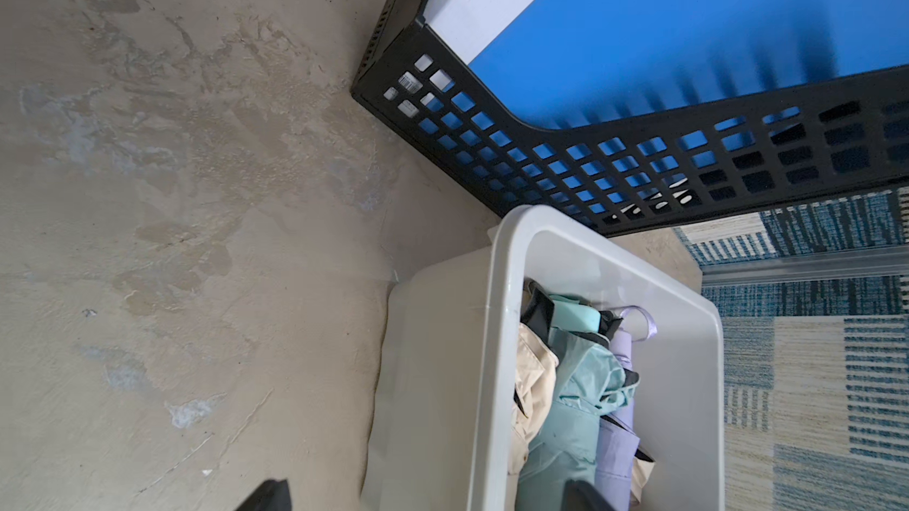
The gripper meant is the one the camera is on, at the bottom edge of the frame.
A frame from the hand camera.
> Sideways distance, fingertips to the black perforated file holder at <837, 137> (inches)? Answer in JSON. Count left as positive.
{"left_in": -9}
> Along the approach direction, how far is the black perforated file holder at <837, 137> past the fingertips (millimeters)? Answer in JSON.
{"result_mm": 160}
